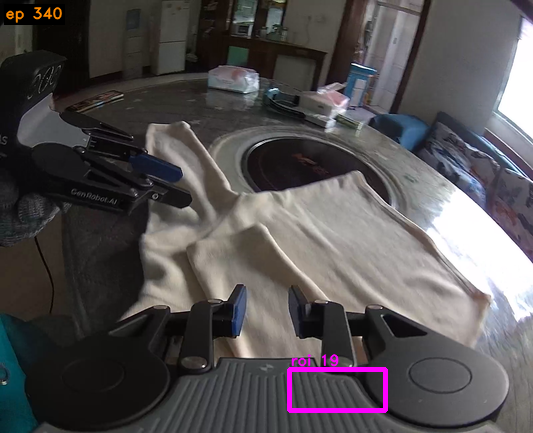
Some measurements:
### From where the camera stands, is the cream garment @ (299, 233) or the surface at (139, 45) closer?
The cream garment @ (299, 233)

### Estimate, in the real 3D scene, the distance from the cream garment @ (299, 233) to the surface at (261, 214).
4.5 centimetres

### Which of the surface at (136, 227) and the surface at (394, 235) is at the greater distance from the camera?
The surface at (394, 235)

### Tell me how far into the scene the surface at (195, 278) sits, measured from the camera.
19.2 centimetres

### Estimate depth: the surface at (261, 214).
25.9 centimetres

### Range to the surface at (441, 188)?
42.2 centimetres

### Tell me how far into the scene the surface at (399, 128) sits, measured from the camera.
116.8 centimetres

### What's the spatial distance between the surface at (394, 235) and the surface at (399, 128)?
122.2 centimetres

